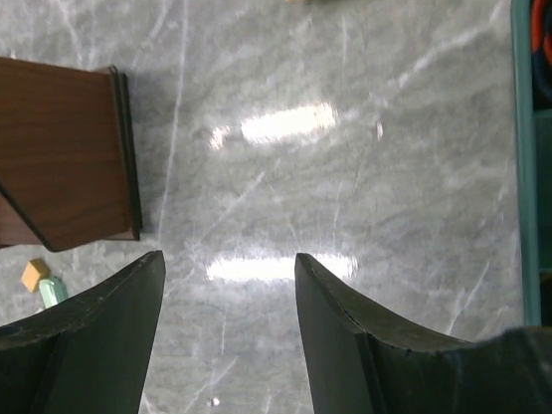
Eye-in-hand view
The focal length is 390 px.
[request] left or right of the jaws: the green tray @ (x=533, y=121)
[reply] right
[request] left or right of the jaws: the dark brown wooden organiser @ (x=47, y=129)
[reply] left
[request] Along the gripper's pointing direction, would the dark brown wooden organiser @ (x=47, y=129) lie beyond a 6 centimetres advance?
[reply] yes
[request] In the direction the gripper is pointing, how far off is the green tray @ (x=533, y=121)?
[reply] roughly 0.033 metres
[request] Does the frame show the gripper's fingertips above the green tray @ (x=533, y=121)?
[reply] no
